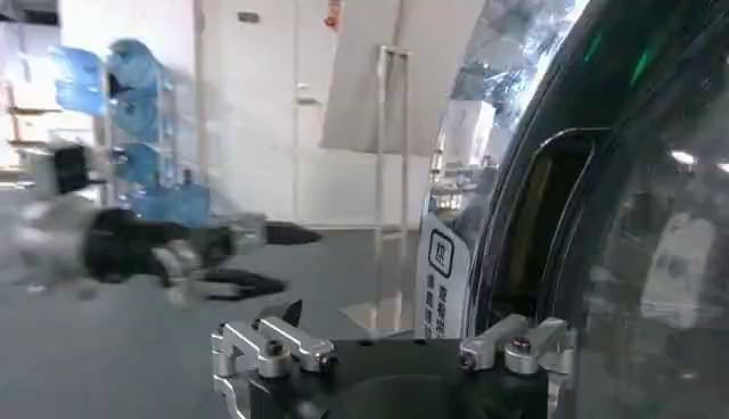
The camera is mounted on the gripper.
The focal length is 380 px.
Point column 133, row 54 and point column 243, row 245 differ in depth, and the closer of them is point column 243, row 245.
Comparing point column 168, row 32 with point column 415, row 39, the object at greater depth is point column 168, row 32.
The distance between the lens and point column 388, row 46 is 1.35 m.
